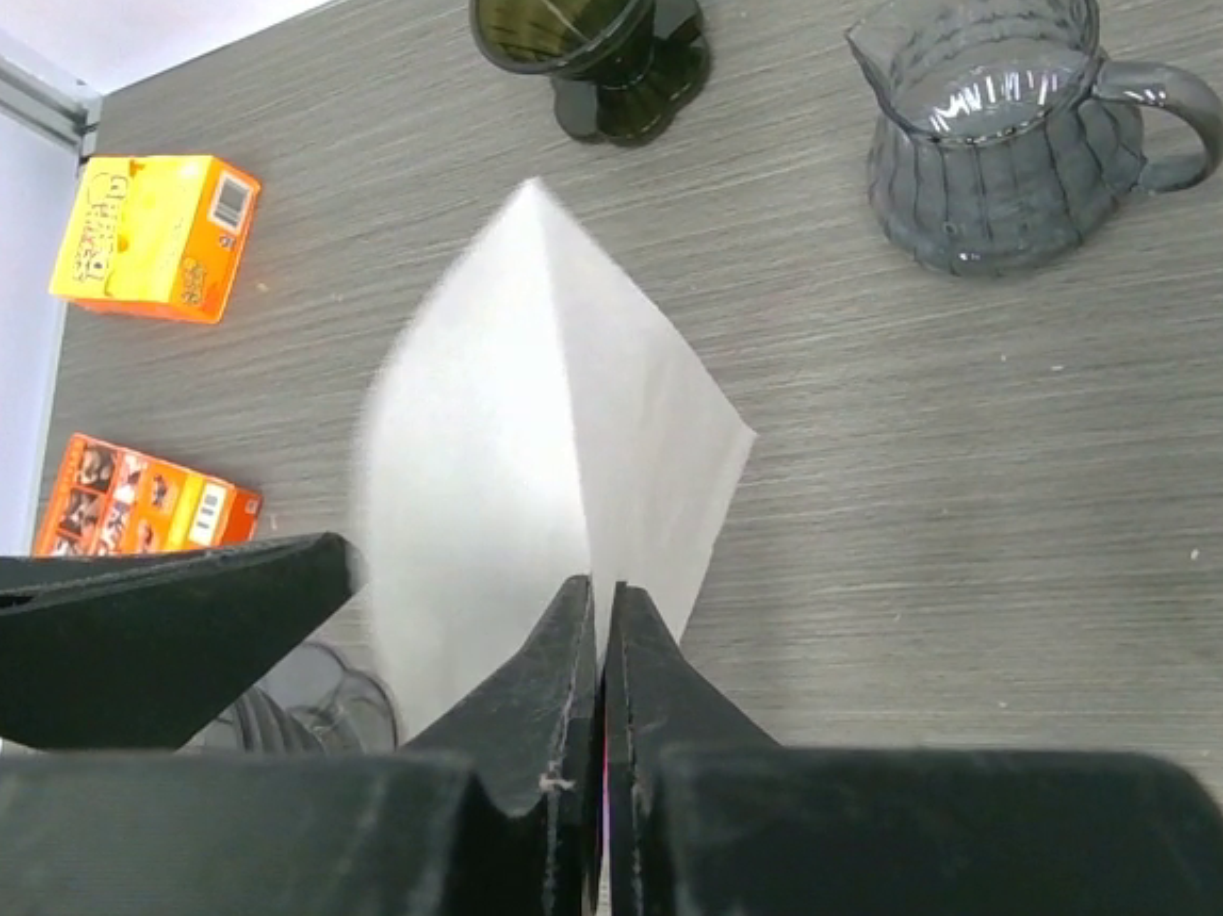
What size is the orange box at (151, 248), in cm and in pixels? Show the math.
Real size ~ 11.0 cm
Edges: (133, 313), (179, 155)
Size in pixels = sqrt((179 - 133)**2 + (313 - 155)**2) = 165 px
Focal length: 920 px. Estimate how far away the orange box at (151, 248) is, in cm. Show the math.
Distance from the camera = focal length * real size / size in pixels = 920 * 11.0 / 165 = 61.3 cm
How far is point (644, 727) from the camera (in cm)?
8.6
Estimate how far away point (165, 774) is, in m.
0.03
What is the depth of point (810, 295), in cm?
44.0
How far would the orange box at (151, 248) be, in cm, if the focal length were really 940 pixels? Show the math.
Distance from the camera = focal length * real size / size in pixels = 940 * 11.0 / 165 = 62.7 cm
